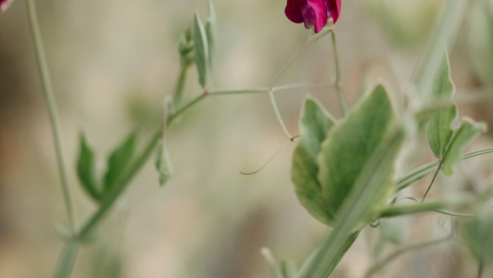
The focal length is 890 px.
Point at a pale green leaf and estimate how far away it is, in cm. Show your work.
Pixel: (356, 152)
Edge pixels: (335, 213), (379, 84)
Size in pixels = sqrt((379 - 335)**2 + (213 - 84)**2) = 136 px
Physical size ~ 3.8 cm
Distance from the camera = focal length * physical size / size in pixels = 890 * 3.8 / 136 = 24.9 cm
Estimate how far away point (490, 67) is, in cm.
33.8
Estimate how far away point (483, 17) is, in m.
0.35
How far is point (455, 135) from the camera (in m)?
0.26
